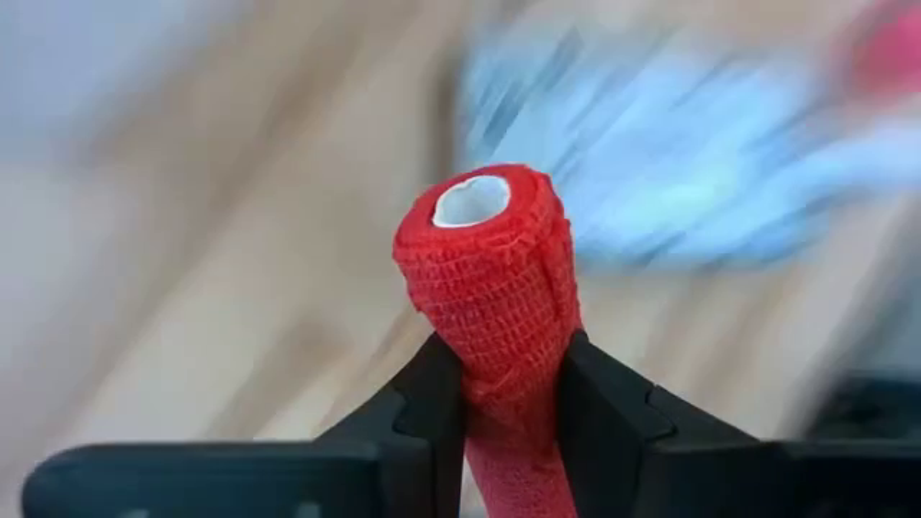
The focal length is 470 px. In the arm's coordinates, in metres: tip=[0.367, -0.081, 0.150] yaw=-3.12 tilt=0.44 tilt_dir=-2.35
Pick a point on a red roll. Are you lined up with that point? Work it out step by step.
Red roll: pixel (491, 294)
Where the gripper would land: (395, 287)
Offset right in the image ~ -0.015 m, after correcting for the viewing angle (in raw pixels, the point is right of the landing spot)
Offset up in the image ~ 0.015 m
Image right, in the arm's axes = (cos(yaw), sin(yaw)) = (cos(-3.12), sin(-3.12)) = (-1.000, -0.022)
Image up, in the arm's axes = (-sin(yaw), cos(yaw)) = (0.022, -1.000)
Move = offset right * image right + offset up * image up = -0.015 * (-1.000, -0.022) + 0.015 * (0.022, -1.000) = (0.015, -0.015) m
Target = tip + move = (0.367, -0.081) + (0.015, -0.015) = (0.382, -0.096) m
Distance to move = sqrt(0.015**2 + (-0.015)**2) = 0.021 m
Lined up (within 0.02 m)? 0.021 >= 0.02, so no
